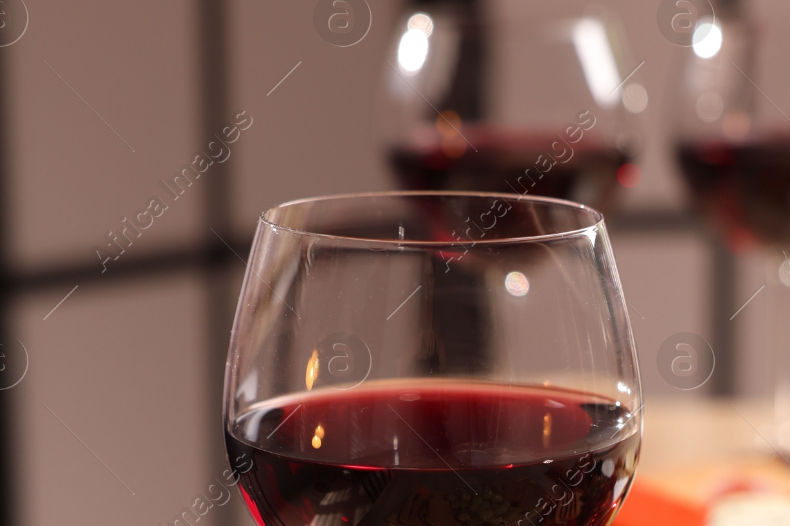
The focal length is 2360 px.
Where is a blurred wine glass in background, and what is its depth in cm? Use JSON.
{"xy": [785, 155], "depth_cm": 93.6}
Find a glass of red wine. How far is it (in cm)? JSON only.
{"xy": [435, 513], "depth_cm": 55.9}
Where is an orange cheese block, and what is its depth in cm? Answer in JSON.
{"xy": [686, 505], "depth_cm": 83.3}
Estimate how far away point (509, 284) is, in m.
0.569
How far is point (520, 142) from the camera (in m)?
0.889
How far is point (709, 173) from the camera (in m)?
0.963
